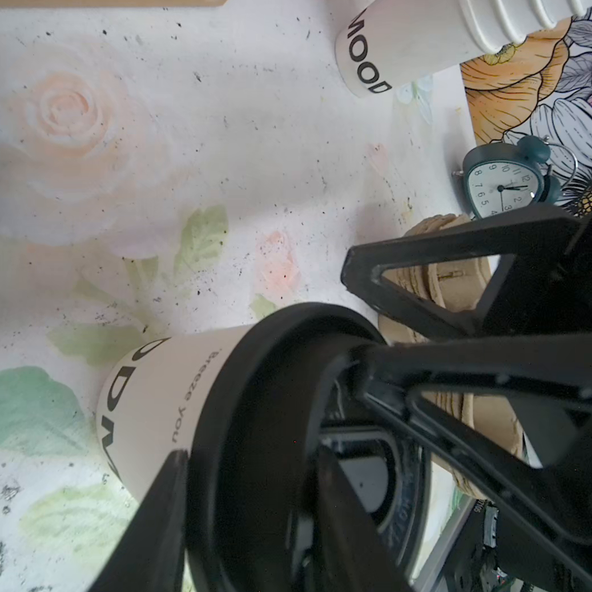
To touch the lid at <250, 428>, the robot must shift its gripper 0.1 cm to the left, 0.8 cm up and 0.6 cm forward.
